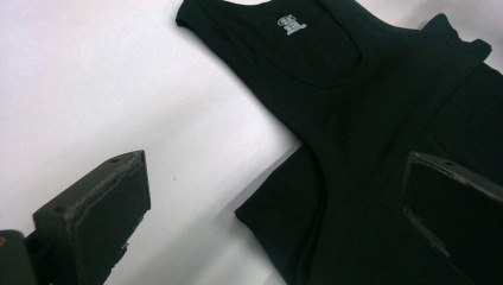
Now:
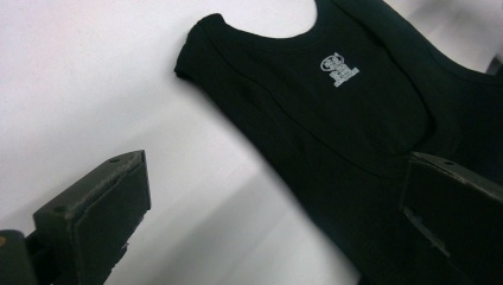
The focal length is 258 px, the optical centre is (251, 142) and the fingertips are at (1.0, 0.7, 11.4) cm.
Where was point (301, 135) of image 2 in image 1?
[259, 60]
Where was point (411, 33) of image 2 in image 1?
[349, 2]
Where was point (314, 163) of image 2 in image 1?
[268, 75]
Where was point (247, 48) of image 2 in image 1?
[224, 9]
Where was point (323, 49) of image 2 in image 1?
[280, 12]
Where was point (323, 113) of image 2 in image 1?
[276, 49]
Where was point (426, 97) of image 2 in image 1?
[357, 42]
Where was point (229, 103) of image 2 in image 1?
[211, 39]
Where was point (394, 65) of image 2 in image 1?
[334, 23]
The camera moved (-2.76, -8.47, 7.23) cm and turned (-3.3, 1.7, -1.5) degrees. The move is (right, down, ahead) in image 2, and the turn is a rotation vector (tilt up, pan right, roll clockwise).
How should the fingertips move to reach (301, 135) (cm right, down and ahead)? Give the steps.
In image 1: (259, 60)
Lens distortion: small
With the camera's turn undone = (259, 60) rotated by (3.3, -1.7, 1.5) degrees = (254, 44)
Shift in y = 44 − 135 = -91 px
Pixels from centre = 44 − 142 = -98 px
Depth = (focal length × move down − pixels from centre × move ahead) ÷ shift = (258 × (-8.47) − (-98) × 7.23) ÷ (-91) = (-2185.26 − (-708.54)) ÷ (-91) = -1476.72 ÷ (-91) = 16.2 cm
Right of the camera = (x − centre x) × depth ÷ focal length = (301 − 251) × 16.2 ÷ 258 = 3.1 cm
Down from the camera = (y − centre y) × depth ÷ focal length = (135 − 142) × 16.2 ÷ 258 = -0.4 cm
Offset = (right, down, depth) − fingertips = (3.1, -0.4, 16.2) − (1.0, 0.7, 11.4) = (2.1, -1.1, 4.8) cm
Would closing now pinch that exact spot? no
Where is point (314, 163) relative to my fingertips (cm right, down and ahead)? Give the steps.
In image 1: (268, 75)
Lens distortion: small
With the camera's turn undone = (268, 75) rotated by (3.3, -1.7, 1.5) degrees = (263, 59)
Shift in y = 59 − 163 = -104 px
Pixels from centre = 59 − 142 = -83 px
Depth = (focal length × move down − pixels from centre × move ahead) ÷ shift = (258 × (-8.47) − (-83) × 7.23) ÷ (-104) = (-2185.26 − (-600.09)) ÷ (-104) = -1585.17 ÷ (-104) = 15.2 cm
Right of the camera = (x − centre x) × depth ÷ focal length = (314 − 251) × 15.2 ÷ 258 = 3.7 cm
Down from the camera = (y − centre y) × depth ÷ focal length = (163 − 142) × 15.2 ÷ 258 = 1.2 cm
Offset = (right, down, depth) − fingertips = (3.7, 1.2, 15.2) − (1.0, 0.7, 11.4) = (2.7, 0.5, 3.8) cm
Would closing now pinch that exact spot? no
